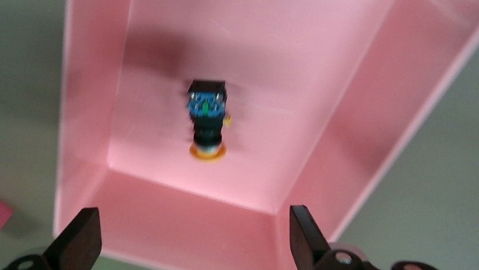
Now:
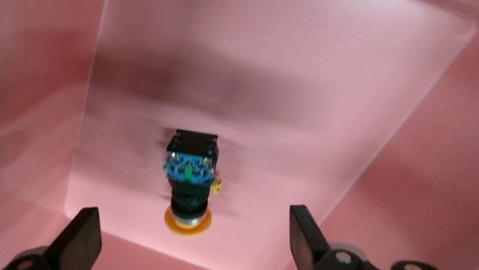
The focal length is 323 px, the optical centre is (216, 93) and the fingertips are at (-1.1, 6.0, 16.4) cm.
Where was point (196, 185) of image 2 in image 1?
[212, 118]
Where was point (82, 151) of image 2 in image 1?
[120, 107]
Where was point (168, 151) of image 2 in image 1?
[189, 93]
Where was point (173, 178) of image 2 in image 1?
[194, 115]
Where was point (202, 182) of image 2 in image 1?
[216, 115]
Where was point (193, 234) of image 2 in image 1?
[213, 160]
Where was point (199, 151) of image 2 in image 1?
[212, 90]
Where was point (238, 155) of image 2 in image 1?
[241, 97]
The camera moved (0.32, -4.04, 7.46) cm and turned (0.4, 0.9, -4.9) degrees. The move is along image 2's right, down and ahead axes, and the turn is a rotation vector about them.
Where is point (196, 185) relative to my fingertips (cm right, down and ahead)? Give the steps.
Same point in image 1: (212, 118)
Lens distortion: small
Corrected for the turn = (212, 118) rotated by (-0.4, -0.9, 4.9) degrees = (205, 120)
Parallax in y = 120 - 185 = -65 px
Pixels from centre = 120 - 93 = 27 px
Depth = (focal length * move down - pixels from centre * move ahead) / parallax = (323 * (-4.04) - 27 * 7.46) / (-65) = (-1304.92 - 201.42) / (-65) = -1506.34 / (-65) = 23.2 cm
Right of the camera = (x - centre x) * depth / focal length = (196 - 216) * 23.2 / 323 = -1.4 cm
Down from the camera = (y - centre y) * depth / focal length = (185 - 93) * 23.2 / 323 = 6.6 cm
From the fingertips = (right, down, depth) - fingertips = (-1.4, 6.6, 23.2) - (-1.1, 6.0, 16.4) = (-0.3, 0.6, 6.8) cm
Between the fingers? no
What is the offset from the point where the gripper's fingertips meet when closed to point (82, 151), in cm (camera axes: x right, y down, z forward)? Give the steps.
Same point in image 1: (120, 107)
Lens distortion: small
Corrected for the turn = (120, 107) rotated by (-0.4, -0.9, 4.9) degrees = (113, 101)
Parallax in y = 101 - 151 = -50 px
Pixels from centre = 101 - 93 = 8 px
Depth = (focal length * move down - pixels from centre * move ahead) / parallax = (323 * (-4.04) - 8 * 7.46) / (-50) = (-1304.92 - 59.68) / (-50) = -1364.6 / (-50) = 27.3 cm
Right of the camera = (x - centre x) * depth / focal length = (82 - 216) * 27.3 / 323 = -11.3 cm
Down from the camera = (y - centre y) * depth / focal length = (151 - 93) * 27.3 / 323 = 4.9 cm
From the fingertips = (right, down, depth) - fingertips = (-11.3, 4.9, 27.3) - (-1.1, 6.0, 16.4) = (-10.2, -1.1, 10.9) cm
Between the fingers? no
